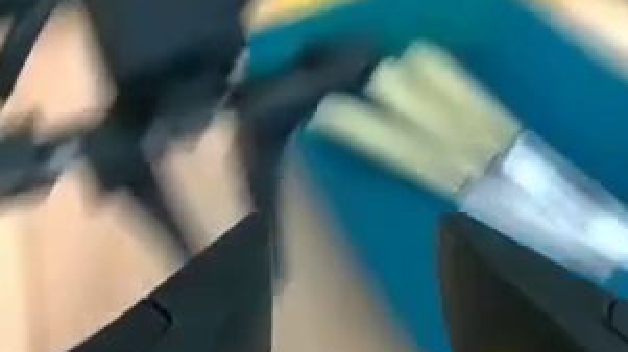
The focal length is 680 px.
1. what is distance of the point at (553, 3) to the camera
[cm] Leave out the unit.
53.8
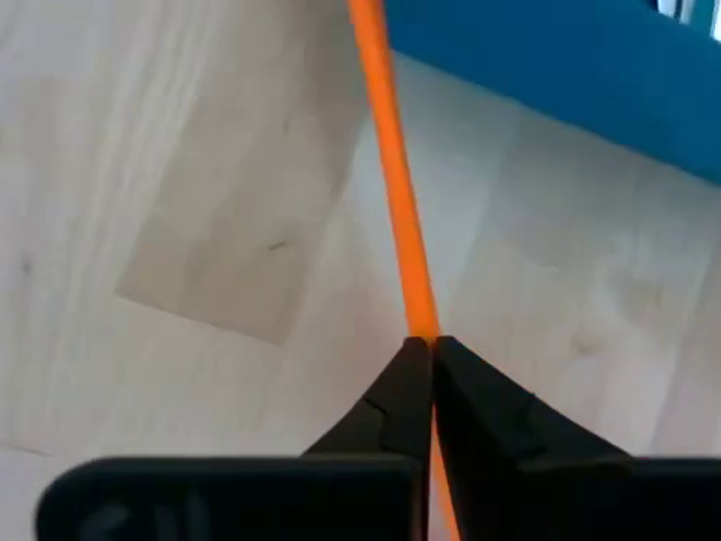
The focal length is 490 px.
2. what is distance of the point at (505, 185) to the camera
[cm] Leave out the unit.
15.6
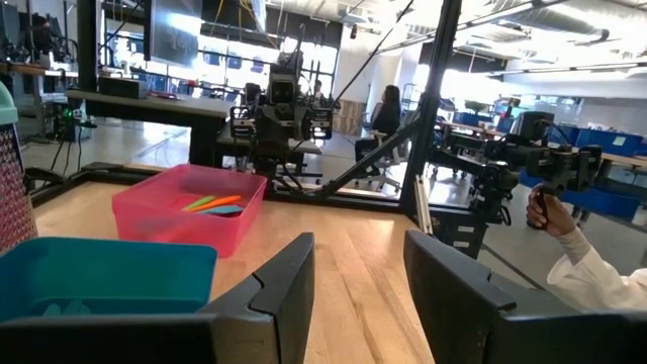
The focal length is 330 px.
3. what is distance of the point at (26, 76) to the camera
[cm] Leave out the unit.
367.9
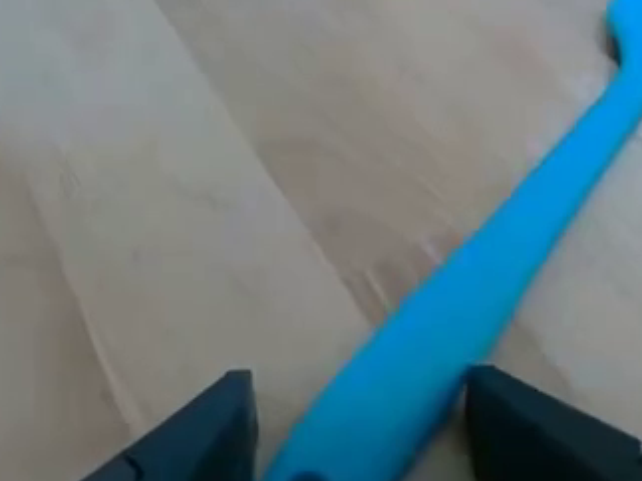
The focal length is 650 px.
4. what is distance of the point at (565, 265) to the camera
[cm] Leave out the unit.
10.7
